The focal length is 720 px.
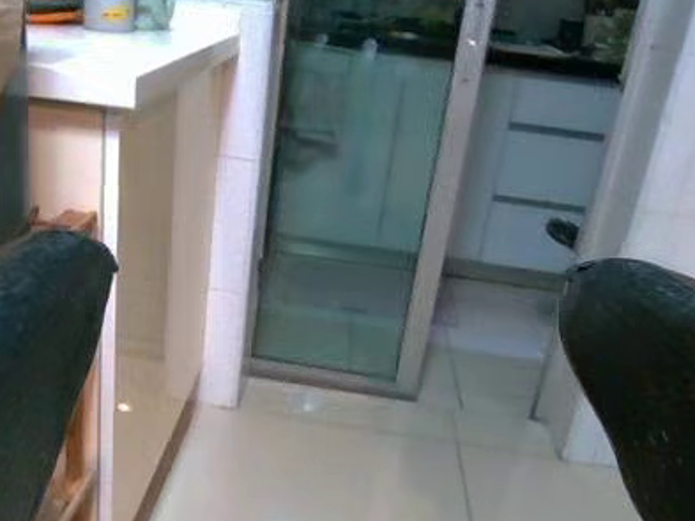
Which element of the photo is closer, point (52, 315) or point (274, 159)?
point (52, 315)

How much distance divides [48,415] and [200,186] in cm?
107.6

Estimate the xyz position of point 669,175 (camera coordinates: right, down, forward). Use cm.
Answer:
(51.9, -14.0, 120.2)

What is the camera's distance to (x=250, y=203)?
4.184 ft

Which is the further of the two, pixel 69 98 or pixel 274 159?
pixel 274 159

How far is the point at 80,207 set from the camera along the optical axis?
2.532 feet

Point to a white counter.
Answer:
[135,55]

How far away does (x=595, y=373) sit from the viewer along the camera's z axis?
98 millimetres

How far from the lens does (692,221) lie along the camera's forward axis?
1228 millimetres

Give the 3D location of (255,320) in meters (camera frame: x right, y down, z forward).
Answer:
(-0.198, 0.126, 1.516)

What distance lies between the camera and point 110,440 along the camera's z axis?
897mm

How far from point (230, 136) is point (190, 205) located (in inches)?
7.77

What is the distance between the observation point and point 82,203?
0.770 metres

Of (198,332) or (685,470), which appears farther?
(198,332)

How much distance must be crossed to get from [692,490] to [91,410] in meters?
0.877

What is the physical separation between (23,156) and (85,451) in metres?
0.415

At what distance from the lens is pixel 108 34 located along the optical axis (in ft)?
3.228

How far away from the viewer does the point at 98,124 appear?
73.7cm
